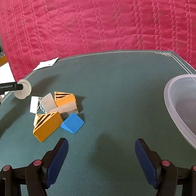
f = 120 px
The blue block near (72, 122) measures 3.2 cm across.
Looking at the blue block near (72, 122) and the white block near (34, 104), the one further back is the white block.
